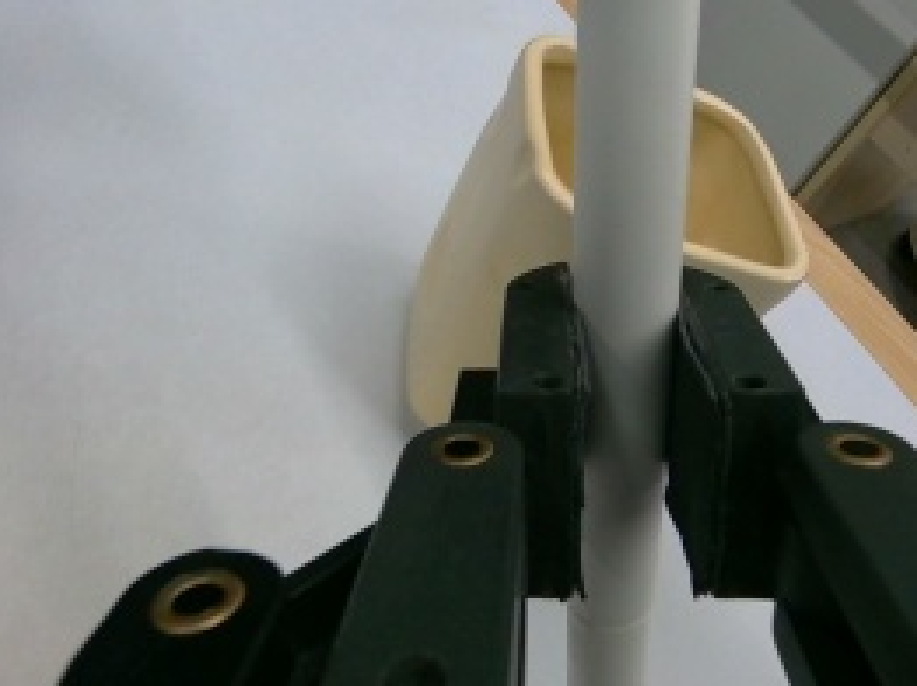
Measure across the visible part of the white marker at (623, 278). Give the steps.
Physical span ≈ 1.3 cm
Edges: (571, 278), (680, 280)
Span in the image = √((680 − 571)² + (280 − 278)²) = 109 px
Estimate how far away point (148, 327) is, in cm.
22.8
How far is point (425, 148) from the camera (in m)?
0.34
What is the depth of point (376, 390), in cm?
24.9
